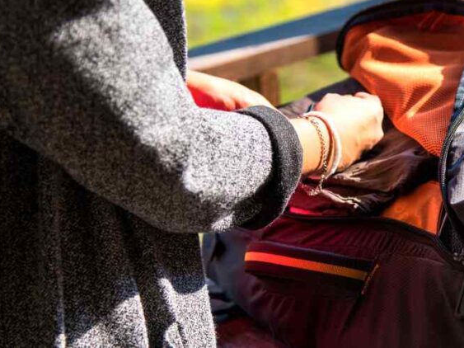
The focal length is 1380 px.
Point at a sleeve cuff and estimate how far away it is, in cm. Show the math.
Location: (279, 165)
Endpoints: (274, 219), (279, 112)
Span in pixels = √((279 - 274)² + (219 - 112)²) = 107 px
Physical span ≈ 9.6 cm
Depth = focal length · physical span / span in pixels = 1380 · 9.6 / 107 = 123.8 cm
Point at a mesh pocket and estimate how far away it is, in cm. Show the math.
Location: (412, 68)
Endpoints: (392, 20), (439, 155)
Span in pixels = √((439 - 392)² + (155 - 20)²) = 143 px
Physical span ≈ 15.9 cm
Depth = focal length · physical span / span in pixels = 1380 · 15.9 / 143 = 153.4 cm
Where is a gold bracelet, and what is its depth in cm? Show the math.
Location: (322, 157)
Endpoints: (317, 118), (320, 193)
Span in pixels = √((320 - 317)² + (193 - 118)²) = 75 px
Physical span ≈ 7.2 cm
Depth = focal length · physical span / span in pixels = 1380 · 7.2 / 75 = 132.5 cm
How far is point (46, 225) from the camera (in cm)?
117.2
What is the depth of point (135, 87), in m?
1.091
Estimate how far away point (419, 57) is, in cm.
153.4
